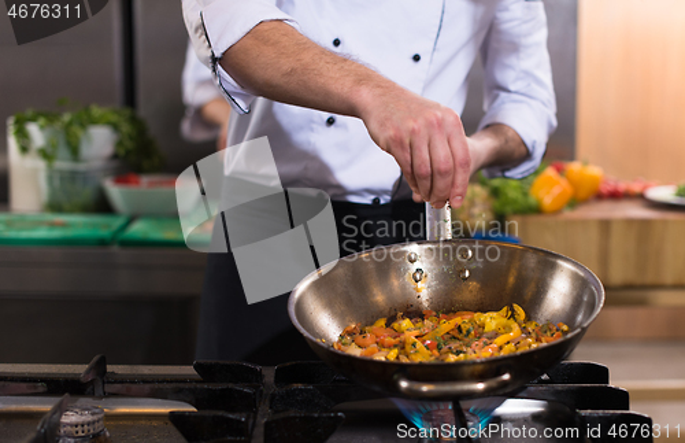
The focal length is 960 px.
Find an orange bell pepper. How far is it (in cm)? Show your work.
Position in the image: (551, 191)
Opposite edges: (544, 170), (558, 210)
Span in pixels = √((558 − 544)² + (210 − 170)²) = 42 px
True span ≈ 9.1 cm
Distance = focal length × true span / span in pixels = 960 × 9.1 / 42 = 208.0 cm
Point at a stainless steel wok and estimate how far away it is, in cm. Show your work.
Position in the image: (444, 292)
Opposite edges: (291, 314), (603, 301)
Span in pixels = √((603 − 291)² + (314 − 301)²) = 312 px
True span ≈ 34.2 cm
Distance = focal length × true span / span in pixels = 960 × 34.2 / 312 = 105.2 cm
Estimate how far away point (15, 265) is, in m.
1.73
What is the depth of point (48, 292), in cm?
174.0
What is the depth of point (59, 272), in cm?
172.7
